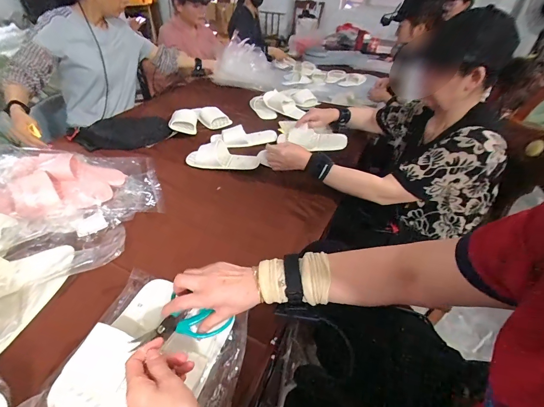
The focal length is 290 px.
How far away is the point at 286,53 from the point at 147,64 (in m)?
1.170

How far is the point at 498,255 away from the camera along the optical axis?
0.295 metres

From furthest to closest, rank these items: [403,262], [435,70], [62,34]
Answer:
[62,34] → [435,70] → [403,262]

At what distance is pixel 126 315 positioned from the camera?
50.6cm

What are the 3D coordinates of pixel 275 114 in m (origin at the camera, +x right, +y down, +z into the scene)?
(0.015, -0.379, 1.253)

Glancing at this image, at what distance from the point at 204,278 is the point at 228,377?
0.142 m

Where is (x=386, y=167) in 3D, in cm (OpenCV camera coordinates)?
(57.3, -18.1, 146.8)

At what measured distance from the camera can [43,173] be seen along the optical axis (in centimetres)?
66.8

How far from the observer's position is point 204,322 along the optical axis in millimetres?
439

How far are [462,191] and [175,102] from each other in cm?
119.1

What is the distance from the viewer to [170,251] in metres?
0.650

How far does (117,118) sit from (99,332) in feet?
2.402

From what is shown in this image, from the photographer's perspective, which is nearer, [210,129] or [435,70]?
[435,70]

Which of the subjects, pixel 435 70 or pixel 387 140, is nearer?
pixel 435 70

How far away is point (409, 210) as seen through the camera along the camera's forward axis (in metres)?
0.901

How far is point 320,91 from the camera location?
1.911m

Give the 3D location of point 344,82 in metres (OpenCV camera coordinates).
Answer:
(0.515, -0.858, 2.076)

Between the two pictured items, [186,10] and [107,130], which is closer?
[107,130]

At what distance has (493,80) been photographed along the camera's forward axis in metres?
0.738

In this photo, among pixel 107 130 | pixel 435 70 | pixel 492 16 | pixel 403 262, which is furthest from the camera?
pixel 107 130

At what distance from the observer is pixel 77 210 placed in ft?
2.171

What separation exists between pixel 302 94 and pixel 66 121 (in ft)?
3.397

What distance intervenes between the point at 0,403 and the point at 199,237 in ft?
1.272
